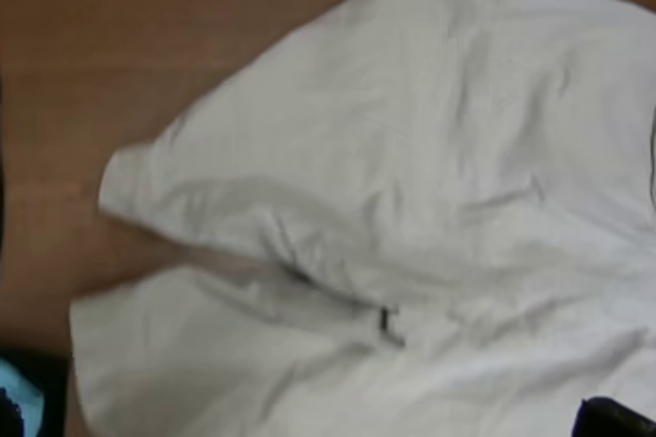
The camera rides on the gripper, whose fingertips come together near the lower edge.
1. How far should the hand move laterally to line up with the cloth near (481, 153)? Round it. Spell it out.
Right: fifteen centimetres
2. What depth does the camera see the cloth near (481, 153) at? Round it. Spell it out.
Forty-eight centimetres
